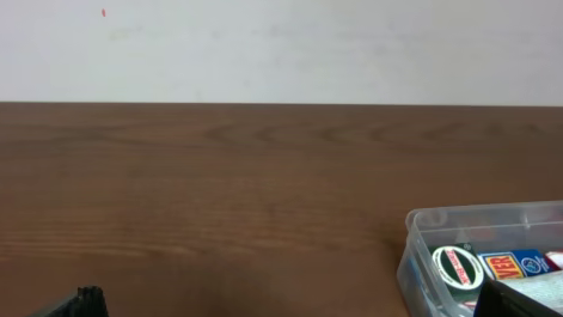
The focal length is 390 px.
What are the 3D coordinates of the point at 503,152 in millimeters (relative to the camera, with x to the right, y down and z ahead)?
(396, -10, 686)

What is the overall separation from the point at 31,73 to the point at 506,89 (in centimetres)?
89.7

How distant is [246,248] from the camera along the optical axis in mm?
490

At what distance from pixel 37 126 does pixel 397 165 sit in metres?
0.607

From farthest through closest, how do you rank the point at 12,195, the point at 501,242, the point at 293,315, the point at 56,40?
the point at 56,40
the point at 12,195
the point at 501,242
the point at 293,315

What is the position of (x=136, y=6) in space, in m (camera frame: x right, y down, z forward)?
(-0.231, -0.243, 0.623)

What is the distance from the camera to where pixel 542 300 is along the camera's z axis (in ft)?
1.250

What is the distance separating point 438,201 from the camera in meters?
0.581

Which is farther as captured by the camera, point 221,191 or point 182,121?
point 182,121

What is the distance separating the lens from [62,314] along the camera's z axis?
0.077 m

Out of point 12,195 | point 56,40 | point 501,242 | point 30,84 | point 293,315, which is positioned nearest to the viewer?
point 293,315

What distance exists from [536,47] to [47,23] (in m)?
0.865

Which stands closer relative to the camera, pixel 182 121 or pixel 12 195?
pixel 12 195

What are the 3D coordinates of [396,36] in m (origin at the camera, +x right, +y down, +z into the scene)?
(0.204, -0.217, 0.693)

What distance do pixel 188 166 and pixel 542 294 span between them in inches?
18.82

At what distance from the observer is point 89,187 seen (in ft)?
1.818

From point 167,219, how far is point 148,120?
0.240m

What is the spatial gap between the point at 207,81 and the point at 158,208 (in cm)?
28.0

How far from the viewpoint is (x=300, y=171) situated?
0.609 m

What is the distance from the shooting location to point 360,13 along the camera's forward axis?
663mm

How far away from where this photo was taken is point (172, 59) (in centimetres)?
68.2

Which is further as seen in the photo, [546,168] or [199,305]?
[546,168]

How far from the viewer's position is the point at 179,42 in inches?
26.14
